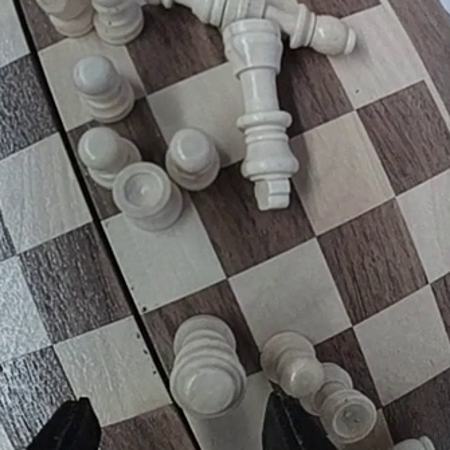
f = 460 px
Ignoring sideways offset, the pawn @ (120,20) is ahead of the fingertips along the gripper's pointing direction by 8.0 centimetres.
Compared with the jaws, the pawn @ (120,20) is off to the left.
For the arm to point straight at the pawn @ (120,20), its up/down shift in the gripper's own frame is 7.6 centimetres up.
